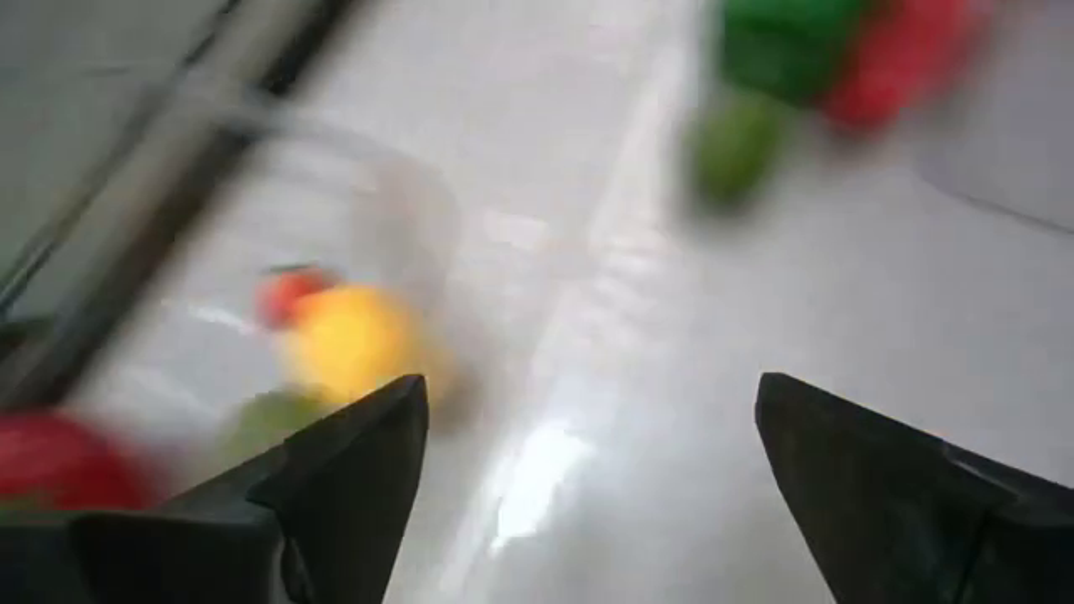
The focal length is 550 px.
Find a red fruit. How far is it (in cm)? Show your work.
Position in the image: (299, 282)
Edges: (261, 318), (312, 269)
Size in the image = √((312 - 261)² + (318 - 269)²) = 71 px
Actual size ≈ 3.6 cm
Distance = focal length · actual size / size in the image = 550 · 3.6 / 71 = 27.9 cm
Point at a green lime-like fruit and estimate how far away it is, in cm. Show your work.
Position in the image: (740, 128)
Edges: (710, 202), (754, 95)
Size in the image = √((754 - 710)² + (202 - 95)²) = 116 px
Actual size ≈ 4.9 cm
Distance = focal length · actual size / size in the image = 550 · 4.9 / 116 = 23.2 cm
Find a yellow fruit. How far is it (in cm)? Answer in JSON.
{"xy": [356, 343], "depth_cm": 21.8}
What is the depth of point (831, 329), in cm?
23.4
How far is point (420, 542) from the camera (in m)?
0.223
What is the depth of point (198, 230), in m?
0.302
